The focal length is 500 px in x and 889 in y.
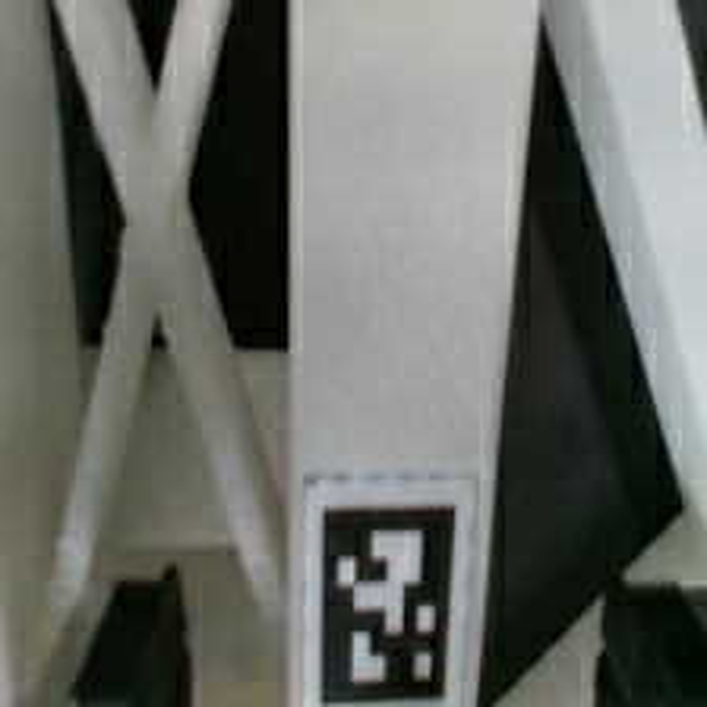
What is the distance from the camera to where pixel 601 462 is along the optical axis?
0.645 ft

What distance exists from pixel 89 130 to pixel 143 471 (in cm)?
6.4

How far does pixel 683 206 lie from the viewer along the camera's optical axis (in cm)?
14.5

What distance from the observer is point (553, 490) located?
19.7 centimetres

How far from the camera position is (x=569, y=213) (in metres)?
0.17

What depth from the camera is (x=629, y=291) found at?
0.18 m

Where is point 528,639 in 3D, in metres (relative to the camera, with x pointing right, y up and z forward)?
(0.072, -0.069, 0.212)

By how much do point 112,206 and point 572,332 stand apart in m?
0.16

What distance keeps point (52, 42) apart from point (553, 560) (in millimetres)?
201

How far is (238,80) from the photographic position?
0.505ft

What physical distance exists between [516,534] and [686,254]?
85 mm

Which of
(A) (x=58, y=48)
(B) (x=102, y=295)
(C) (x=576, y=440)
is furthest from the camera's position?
(C) (x=576, y=440)

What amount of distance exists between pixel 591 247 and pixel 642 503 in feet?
0.23

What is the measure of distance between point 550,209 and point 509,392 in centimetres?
4.0

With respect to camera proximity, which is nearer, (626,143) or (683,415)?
(626,143)

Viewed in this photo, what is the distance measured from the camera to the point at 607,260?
0.18 meters

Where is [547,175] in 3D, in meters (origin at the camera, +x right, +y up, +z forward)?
(0.064, 0.033, 0.170)

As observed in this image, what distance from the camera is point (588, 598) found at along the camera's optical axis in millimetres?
211

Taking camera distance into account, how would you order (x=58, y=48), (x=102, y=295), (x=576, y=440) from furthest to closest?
(x=576, y=440)
(x=102, y=295)
(x=58, y=48)

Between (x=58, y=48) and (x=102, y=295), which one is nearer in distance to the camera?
(x=58, y=48)

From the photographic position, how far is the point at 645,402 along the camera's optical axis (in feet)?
0.63

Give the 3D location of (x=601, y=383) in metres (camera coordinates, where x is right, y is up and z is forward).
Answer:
(0.092, -0.008, 0.189)

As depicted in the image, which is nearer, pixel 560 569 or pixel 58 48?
pixel 58 48
